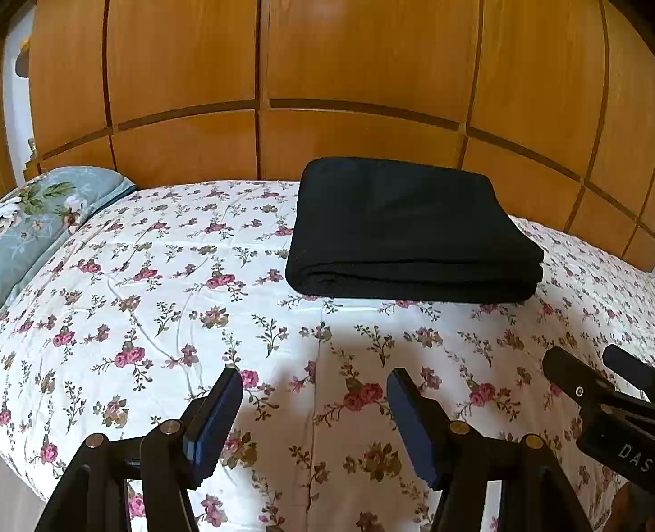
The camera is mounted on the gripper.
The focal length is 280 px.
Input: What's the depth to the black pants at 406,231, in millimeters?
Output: 268
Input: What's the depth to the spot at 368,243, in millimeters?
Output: 252
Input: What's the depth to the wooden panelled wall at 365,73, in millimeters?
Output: 412
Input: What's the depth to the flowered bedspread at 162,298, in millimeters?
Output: 241
